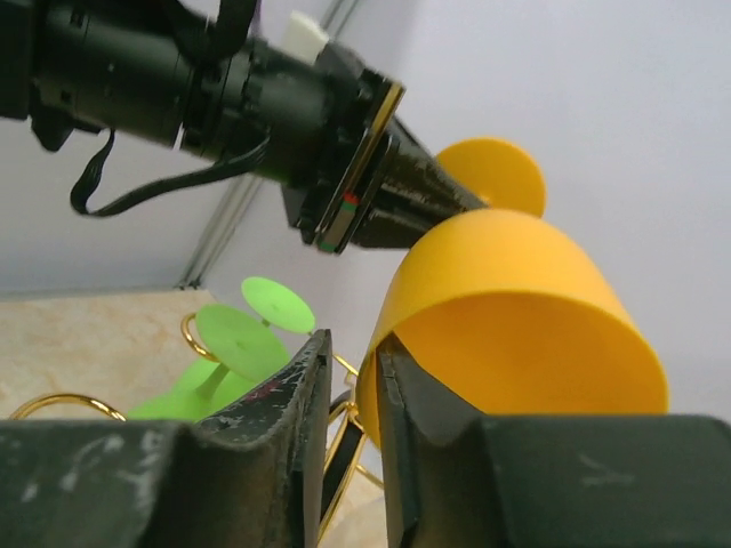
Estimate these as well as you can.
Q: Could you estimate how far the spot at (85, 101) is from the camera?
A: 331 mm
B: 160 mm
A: B
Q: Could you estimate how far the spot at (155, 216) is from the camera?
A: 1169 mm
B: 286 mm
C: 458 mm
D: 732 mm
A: D
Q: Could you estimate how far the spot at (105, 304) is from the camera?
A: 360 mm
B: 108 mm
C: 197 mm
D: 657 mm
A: D
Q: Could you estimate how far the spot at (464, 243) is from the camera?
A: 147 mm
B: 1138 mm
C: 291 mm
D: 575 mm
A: A
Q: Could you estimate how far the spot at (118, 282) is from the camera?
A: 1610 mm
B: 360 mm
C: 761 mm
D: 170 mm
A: C
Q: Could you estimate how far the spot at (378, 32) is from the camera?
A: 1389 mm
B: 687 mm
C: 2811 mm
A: B
